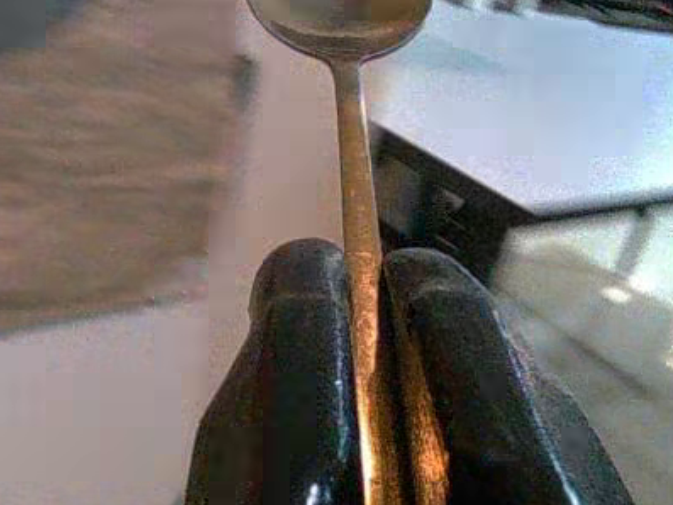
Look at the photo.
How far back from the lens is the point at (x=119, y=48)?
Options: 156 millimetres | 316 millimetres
316 millimetres
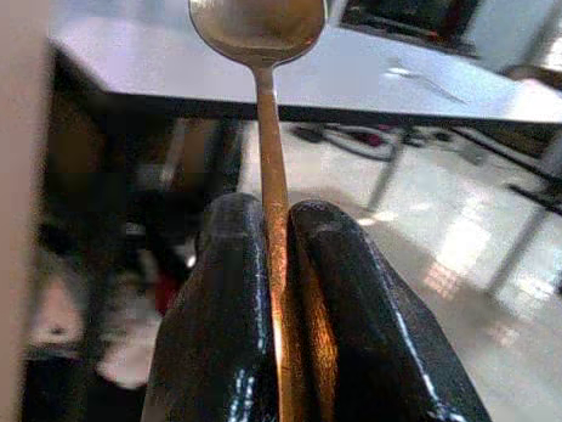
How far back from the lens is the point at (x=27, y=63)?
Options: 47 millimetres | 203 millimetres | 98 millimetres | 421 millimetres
421 millimetres
